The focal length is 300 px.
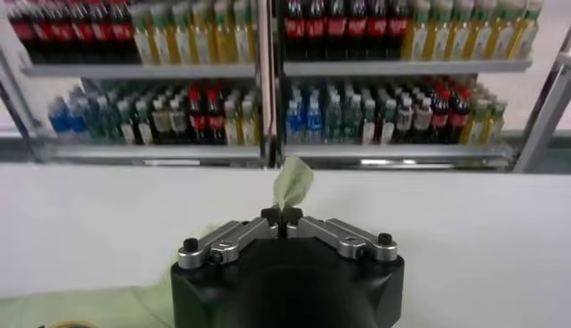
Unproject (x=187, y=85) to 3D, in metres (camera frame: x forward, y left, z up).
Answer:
(1.340, 0.460, 0.375)

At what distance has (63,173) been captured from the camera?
1.137ft

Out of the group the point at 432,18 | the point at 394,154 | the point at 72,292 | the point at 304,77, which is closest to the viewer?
the point at 72,292

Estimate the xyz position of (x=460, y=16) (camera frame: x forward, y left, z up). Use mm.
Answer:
(991, -581, 511)

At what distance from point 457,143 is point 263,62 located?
2.758 feet

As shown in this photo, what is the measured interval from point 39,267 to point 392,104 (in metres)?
1.129

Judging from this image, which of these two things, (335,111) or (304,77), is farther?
(304,77)

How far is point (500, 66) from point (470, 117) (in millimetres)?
199

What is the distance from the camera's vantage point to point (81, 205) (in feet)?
0.974

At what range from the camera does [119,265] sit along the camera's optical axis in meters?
0.235

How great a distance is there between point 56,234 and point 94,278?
7.5 centimetres

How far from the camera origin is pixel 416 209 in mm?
290

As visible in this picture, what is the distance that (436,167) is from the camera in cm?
118.3

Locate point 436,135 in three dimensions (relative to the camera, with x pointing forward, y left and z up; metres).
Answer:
(1.188, -0.596, 0.128)

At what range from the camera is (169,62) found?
3.578 feet

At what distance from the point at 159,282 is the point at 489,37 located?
1.254 metres

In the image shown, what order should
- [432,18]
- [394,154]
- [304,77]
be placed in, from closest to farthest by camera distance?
1. [432,18]
2. [394,154]
3. [304,77]

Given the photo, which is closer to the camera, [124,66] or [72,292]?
[72,292]

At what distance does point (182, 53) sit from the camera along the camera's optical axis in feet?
3.524

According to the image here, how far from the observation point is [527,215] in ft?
0.927

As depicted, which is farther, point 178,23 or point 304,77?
point 304,77

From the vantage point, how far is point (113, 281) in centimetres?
22.2

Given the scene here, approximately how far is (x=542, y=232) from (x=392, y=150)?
94.1 cm
